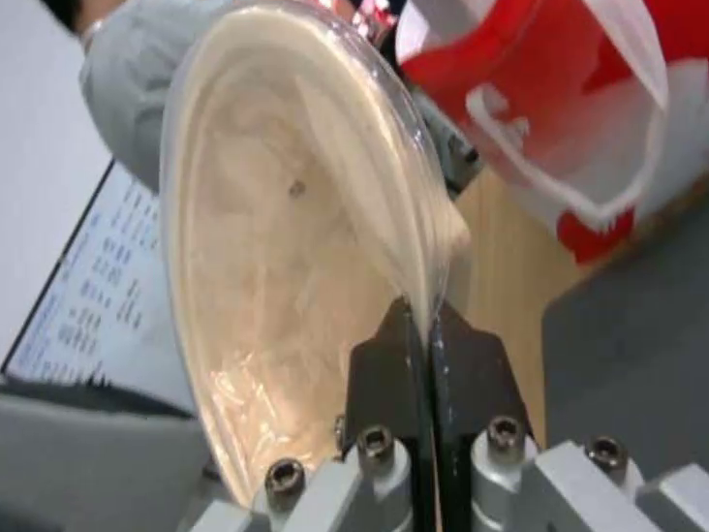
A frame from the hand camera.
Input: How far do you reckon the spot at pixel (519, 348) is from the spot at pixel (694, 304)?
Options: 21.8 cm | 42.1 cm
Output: 21.8 cm
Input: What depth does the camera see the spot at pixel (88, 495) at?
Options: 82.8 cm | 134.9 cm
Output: 134.9 cm
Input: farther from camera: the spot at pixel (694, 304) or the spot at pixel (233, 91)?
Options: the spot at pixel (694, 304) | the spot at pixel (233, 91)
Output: the spot at pixel (694, 304)
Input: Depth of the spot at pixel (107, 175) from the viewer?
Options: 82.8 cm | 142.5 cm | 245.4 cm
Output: 245.4 cm
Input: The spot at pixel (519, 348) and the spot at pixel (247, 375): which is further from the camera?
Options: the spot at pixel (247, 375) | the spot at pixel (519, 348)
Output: the spot at pixel (519, 348)
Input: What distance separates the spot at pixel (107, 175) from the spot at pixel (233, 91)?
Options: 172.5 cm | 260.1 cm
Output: 260.1 cm
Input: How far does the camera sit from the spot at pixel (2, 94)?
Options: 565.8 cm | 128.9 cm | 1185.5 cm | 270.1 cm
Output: 270.1 cm
